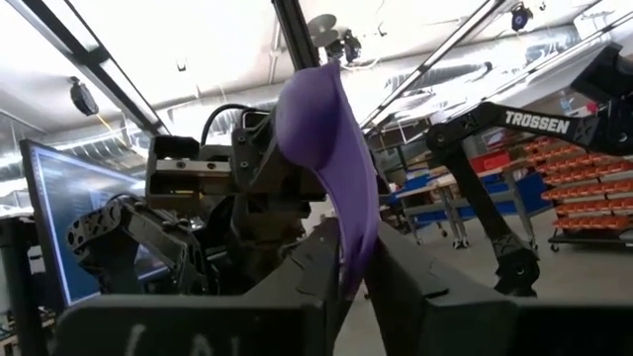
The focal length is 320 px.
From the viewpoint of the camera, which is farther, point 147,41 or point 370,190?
point 147,41

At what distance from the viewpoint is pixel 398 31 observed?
3.857 meters

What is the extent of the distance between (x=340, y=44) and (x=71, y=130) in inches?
131.78

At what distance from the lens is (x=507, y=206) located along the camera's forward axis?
357.4 cm

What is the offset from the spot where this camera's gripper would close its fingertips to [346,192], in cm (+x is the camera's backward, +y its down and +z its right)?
(-0.1, -1.5, -0.1)

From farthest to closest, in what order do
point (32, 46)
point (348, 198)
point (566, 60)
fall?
1. point (566, 60)
2. point (32, 46)
3. point (348, 198)

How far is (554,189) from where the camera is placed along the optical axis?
9.997ft

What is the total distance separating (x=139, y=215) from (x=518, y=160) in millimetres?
3687

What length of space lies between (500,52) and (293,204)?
5.979 meters

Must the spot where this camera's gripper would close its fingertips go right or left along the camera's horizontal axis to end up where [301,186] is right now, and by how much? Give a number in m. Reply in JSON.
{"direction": "left", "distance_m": 0.023}

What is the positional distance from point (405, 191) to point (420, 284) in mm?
5212

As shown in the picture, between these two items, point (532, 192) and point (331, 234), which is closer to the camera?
point (331, 234)

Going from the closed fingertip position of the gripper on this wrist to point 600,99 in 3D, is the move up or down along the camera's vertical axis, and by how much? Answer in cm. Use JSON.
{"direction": "up", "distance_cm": 14.1}

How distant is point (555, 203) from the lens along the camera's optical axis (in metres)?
3.118

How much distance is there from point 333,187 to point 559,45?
21.074 ft

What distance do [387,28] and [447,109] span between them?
2.096 metres

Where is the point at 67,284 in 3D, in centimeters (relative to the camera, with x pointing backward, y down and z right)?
(-73.6, 24.0, -58.4)

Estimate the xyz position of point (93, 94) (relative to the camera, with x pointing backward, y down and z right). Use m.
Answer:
(-3.397, -0.928, -2.416)

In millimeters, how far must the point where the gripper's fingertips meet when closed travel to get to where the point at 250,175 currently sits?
124

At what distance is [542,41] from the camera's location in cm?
497.5

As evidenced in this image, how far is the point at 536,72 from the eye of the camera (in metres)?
5.061

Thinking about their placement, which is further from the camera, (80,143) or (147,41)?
(80,143)

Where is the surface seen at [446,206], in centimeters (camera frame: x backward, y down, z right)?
(-436.1, 34.3, 173.8)

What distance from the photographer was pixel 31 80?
301.4 centimetres

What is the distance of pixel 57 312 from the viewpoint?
0.718 meters

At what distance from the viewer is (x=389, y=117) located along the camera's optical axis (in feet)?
17.205

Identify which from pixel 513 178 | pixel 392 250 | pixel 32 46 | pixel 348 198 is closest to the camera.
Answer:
pixel 392 250
